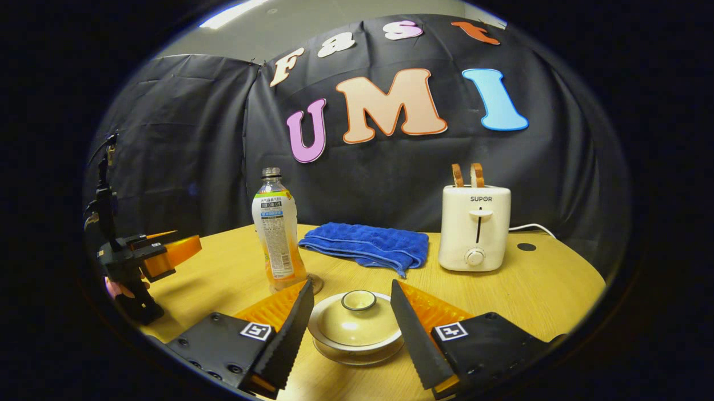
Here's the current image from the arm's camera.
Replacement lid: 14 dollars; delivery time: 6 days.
> Tell me the distance from the camera to the spot at pixel (x=316, y=284). Give it in centimetres. Round it.
~28cm.
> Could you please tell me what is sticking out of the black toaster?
The toaster is actually white, and what looks like two slices of bread are sticking out of it.
> Calculate the distance from the white toaster at pixel (x=475, y=227) to the spot at pixel (x=495, y=224). Give it in centimetres. Round it.
~4cm.
> How far away from the viewer does the folded blue towel at pixel (x=365, y=244) sit (centimetres)? Round it.
~41cm.
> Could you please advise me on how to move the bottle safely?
Keep it upright and grip gently.
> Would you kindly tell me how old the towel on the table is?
I'm sorry, but the towel's age can't be told from the photo.
> depth from camera for the spot at pixel (x=234, y=89)
Give it in centimetres. Round it.
~78cm.
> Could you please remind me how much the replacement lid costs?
The replacement lid costs 14 dollars.
